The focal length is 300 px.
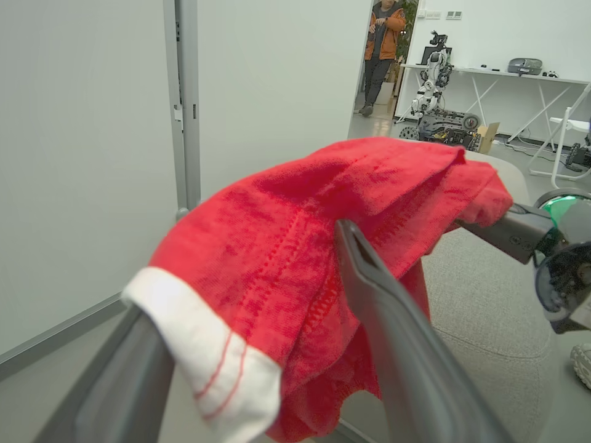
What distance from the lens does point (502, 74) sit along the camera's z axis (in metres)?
3.137

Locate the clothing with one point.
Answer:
(314, 216)

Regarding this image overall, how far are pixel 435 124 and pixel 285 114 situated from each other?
2430 millimetres

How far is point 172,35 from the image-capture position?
574mm

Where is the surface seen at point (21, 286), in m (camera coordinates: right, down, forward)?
(-0.531, 0.128, 0.531)

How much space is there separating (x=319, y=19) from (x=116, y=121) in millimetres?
734

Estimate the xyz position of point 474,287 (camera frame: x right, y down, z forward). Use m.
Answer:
(0.240, 0.088, 0.428)

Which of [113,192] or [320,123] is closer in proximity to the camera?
[113,192]

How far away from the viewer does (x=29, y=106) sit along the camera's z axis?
1.420 ft

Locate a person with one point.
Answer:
(379, 37)

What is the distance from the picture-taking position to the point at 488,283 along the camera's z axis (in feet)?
1.430

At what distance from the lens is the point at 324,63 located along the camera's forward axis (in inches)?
42.51

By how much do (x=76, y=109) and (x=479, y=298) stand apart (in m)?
0.700

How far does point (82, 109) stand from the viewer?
0.500m

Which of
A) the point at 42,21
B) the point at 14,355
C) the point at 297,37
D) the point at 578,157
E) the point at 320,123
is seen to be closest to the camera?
the point at 42,21

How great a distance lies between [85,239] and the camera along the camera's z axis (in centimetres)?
60.5

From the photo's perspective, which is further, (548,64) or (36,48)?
(548,64)

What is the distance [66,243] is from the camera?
0.576 metres

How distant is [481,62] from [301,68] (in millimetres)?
3171
